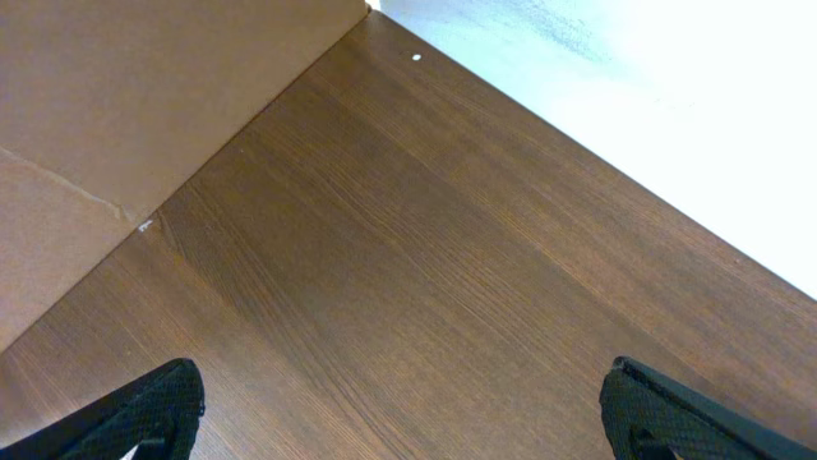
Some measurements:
### Is the brown cardboard sheet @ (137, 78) positioned less than 69 centimetres from the arm's fingertips?
yes

